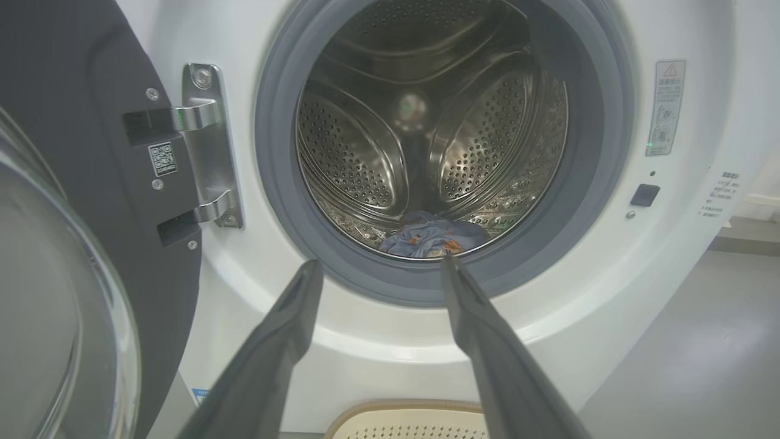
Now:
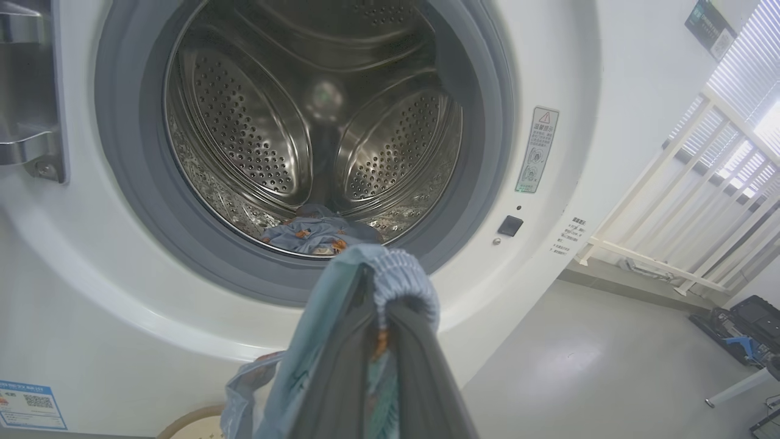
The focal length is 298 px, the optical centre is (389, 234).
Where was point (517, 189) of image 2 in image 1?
[647, 153]
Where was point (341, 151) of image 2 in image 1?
[432, 156]
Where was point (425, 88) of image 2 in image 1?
[507, 73]
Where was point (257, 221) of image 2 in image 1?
[367, 235]
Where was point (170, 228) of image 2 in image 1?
[321, 251]
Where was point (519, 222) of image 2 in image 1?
[655, 189]
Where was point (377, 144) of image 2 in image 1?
[464, 141]
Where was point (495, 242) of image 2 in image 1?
[628, 216]
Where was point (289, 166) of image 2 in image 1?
[386, 180]
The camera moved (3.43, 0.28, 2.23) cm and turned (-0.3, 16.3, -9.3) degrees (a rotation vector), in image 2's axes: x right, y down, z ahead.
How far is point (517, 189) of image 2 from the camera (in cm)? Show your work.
Match in image 1: (647, 153)
Lens distortion: too large to triangulate
Depth by eye ≈ 30.0 cm
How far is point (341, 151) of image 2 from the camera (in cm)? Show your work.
Match in image 1: (432, 156)
Lens distortion: small
Corrected for the turn = (432, 156) rotated by (0.3, -16.3, 9.3) degrees = (359, 156)
Disparity in x = 359 − 341 = 18 px
Pixels from centre = 359 − 389 = -30 px
Depth = (focal length × move right − pixels from centre × move ahead) ÷ disparity = (298 × 3.43 − (-30) × 2.23) ÷ 18 = (1022.14 − (-66.9)) ÷ 18 = 1089.04 ÷ 18 = 60.5 cm
